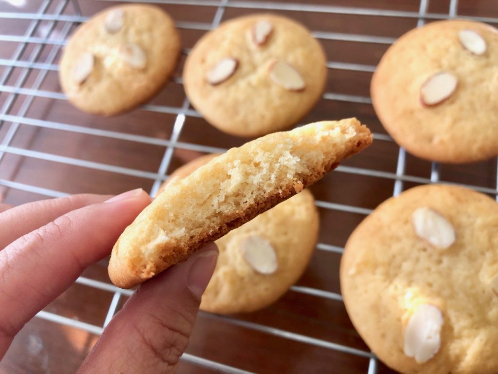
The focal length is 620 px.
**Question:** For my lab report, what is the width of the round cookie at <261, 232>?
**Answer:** Approximately 5.4 centimeters

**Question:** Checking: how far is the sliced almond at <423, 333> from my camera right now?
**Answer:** Approximately 17.5 centimeters

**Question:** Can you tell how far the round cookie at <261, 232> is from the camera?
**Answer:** Approximately 20.4 centimeters

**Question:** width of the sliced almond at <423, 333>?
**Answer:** Approximately 1.0 centimeters

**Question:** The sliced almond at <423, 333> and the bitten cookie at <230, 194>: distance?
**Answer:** Approximately 7.6 centimeters

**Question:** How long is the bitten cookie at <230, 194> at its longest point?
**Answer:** Approximately 6.4 centimeters

